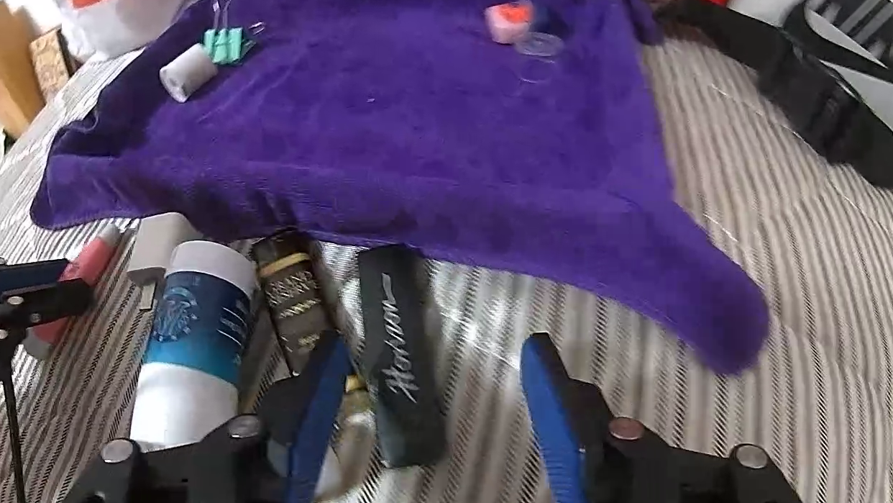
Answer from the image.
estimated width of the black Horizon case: 2.4cm.
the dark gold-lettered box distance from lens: 15.4cm.
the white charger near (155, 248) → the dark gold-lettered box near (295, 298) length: 6.8cm.
